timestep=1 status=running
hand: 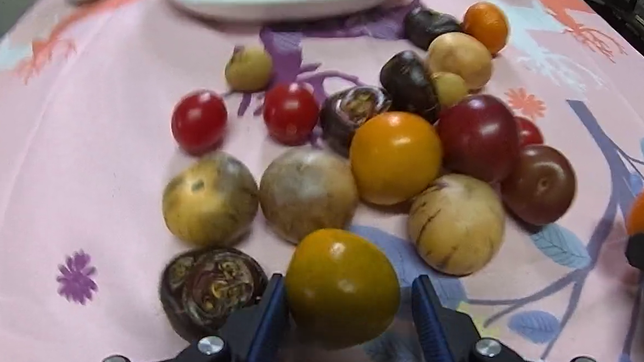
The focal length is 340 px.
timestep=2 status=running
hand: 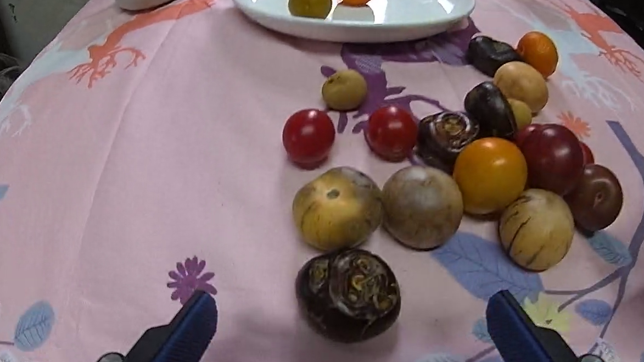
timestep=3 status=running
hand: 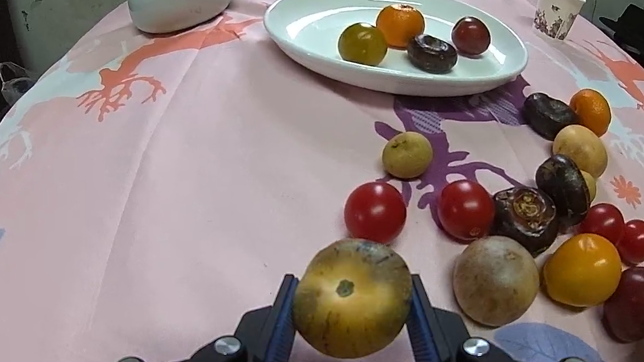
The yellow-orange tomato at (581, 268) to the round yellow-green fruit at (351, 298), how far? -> approximately 114 millimetres
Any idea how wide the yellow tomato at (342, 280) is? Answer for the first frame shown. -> approximately 37 millimetres
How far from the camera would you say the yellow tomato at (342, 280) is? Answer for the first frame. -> approximately 99 millimetres
